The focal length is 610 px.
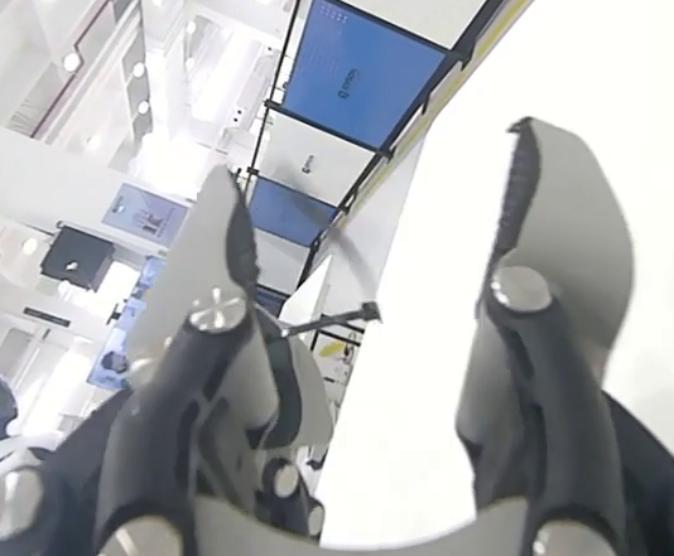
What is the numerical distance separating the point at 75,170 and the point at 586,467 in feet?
18.840

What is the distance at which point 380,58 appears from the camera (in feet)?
10.440

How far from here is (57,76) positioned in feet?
21.667

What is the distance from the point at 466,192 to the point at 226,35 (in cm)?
691.5

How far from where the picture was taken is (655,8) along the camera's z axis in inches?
11.35

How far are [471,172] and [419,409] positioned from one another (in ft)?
0.693

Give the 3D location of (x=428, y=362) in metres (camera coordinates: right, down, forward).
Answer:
(0.077, 0.060, 0.459)

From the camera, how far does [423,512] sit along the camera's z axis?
0.381 meters

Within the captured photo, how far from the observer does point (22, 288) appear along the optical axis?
680.4 centimetres

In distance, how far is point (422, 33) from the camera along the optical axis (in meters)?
2.913

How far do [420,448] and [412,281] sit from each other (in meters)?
0.189

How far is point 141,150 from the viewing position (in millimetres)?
7050

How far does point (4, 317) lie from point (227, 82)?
3740 mm

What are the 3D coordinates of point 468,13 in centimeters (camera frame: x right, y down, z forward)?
(69.7, -136.4, 268.1)

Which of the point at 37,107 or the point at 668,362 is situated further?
the point at 37,107

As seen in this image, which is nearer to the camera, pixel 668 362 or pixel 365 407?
pixel 668 362

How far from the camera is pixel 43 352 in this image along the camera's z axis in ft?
22.872

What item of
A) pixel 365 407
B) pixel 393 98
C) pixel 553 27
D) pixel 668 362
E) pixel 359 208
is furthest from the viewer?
pixel 359 208

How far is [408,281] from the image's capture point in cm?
58.4

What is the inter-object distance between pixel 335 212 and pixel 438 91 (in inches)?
70.61

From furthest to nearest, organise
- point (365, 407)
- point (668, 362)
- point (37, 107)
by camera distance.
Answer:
1. point (37, 107)
2. point (365, 407)
3. point (668, 362)

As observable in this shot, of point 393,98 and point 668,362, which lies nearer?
point 668,362

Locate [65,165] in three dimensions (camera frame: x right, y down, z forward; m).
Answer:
(-2.407, -1.064, 5.196)
